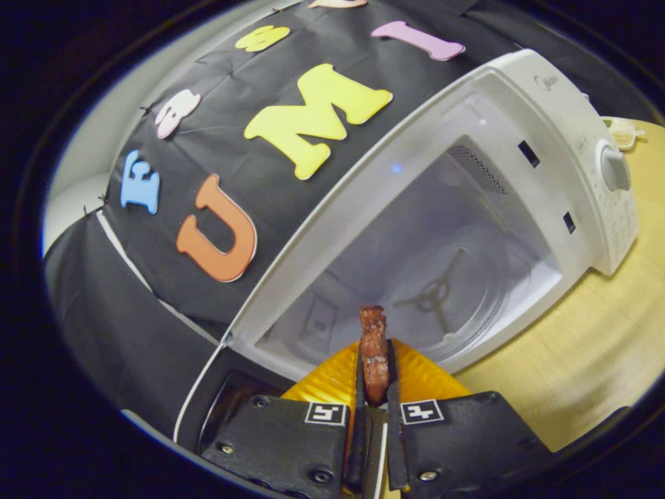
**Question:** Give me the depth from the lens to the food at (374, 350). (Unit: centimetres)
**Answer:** 9.6 centimetres

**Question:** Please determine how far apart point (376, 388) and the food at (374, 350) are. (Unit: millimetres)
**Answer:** 23 millimetres

